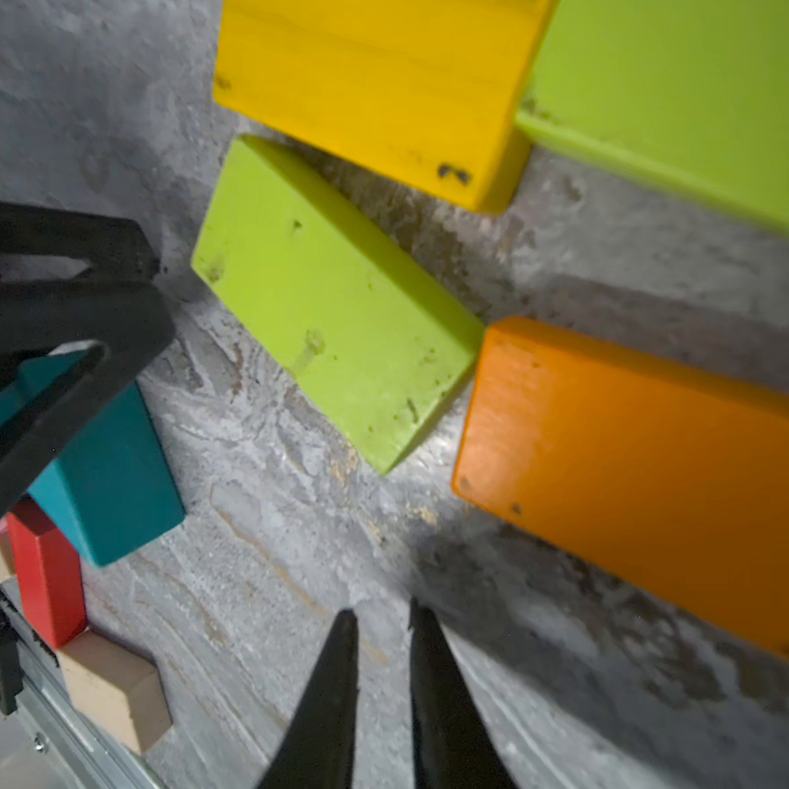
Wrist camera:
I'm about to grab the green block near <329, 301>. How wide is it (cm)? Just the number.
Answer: 3.1
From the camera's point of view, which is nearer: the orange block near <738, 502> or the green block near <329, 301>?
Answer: orange block
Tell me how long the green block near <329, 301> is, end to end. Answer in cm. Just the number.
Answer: 6.1
